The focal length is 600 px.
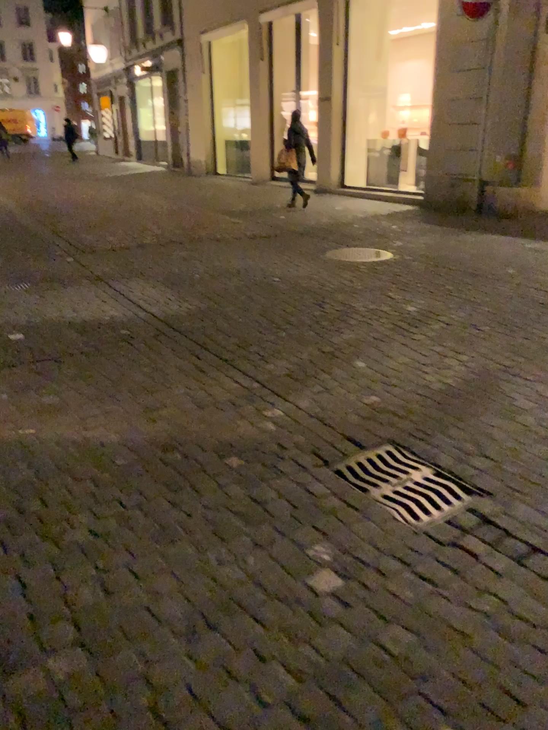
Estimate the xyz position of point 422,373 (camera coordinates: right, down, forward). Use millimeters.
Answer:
(826, 92, 3330)

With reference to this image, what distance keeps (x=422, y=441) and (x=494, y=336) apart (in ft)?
4.87

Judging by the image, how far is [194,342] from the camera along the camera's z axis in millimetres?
3828

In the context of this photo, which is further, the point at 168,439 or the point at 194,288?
the point at 194,288

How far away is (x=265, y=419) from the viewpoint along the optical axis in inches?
113

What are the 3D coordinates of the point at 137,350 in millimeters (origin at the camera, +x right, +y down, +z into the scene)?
(-828, -38, 3676)

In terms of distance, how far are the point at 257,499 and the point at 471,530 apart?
29.9 inches

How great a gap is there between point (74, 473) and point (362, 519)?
3.73 feet

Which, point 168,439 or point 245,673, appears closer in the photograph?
point 245,673

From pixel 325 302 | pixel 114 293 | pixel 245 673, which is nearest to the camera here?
pixel 245 673

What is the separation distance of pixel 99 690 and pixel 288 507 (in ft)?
3.00

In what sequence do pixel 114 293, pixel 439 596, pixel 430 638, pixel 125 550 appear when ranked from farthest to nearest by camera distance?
pixel 114 293, pixel 125 550, pixel 439 596, pixel 430 638

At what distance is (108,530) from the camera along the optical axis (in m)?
2.04

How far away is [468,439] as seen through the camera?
105 inches

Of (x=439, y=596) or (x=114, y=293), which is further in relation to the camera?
(x=114, y=293)

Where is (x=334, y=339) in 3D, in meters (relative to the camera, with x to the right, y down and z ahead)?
(0.39, -0.11, 3.85)

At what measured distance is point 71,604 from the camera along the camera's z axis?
1.73 metres

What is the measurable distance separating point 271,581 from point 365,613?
295mm

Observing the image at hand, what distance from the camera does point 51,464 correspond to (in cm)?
245

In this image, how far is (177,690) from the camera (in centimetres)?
145

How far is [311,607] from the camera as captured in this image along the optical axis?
1.73 meters

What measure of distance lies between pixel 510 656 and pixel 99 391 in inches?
88.8

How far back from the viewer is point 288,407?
9.77 feet
